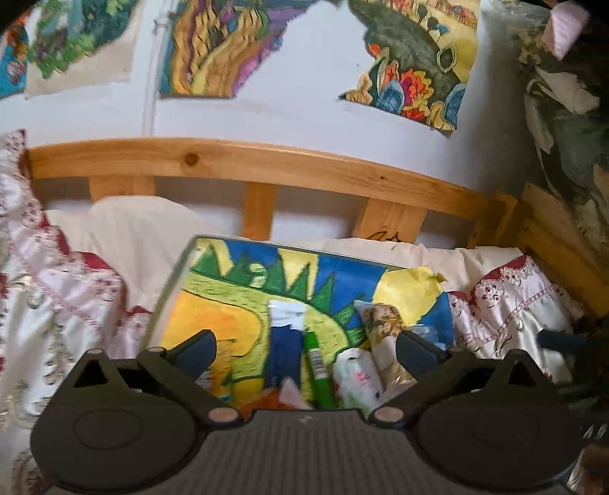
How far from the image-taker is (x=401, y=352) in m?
0.129

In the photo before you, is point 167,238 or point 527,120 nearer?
point 167,238

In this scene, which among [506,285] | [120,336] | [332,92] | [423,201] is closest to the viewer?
[120,336]

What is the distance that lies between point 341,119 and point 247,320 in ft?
1.124

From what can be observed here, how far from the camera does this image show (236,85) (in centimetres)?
36.1

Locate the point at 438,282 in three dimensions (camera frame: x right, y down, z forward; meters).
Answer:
(0.187, 0.025, 0.371)

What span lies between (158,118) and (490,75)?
0.625m

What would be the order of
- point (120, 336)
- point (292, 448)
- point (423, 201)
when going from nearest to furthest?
point (292, 448) < point (120, 336) < point (423, 201)

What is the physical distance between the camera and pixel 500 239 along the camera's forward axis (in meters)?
0.504

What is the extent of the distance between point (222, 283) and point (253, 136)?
237 mm

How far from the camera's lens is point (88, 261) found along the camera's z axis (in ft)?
0.891

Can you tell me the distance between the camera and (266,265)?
0.380 metres

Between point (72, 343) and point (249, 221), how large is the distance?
304 mm

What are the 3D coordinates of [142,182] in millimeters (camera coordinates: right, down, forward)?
(-243, -123, 356)

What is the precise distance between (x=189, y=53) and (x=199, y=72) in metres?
0.038

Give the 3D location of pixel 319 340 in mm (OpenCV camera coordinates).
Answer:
(15, 90, 327)

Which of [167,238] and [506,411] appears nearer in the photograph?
[506,411]

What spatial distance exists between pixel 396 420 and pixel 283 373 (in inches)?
9.61

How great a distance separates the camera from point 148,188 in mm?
362

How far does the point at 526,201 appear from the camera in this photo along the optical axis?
47.7 cm

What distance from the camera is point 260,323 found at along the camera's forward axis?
333mm

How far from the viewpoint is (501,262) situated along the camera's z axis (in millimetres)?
392

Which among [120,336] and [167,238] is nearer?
[120,336]
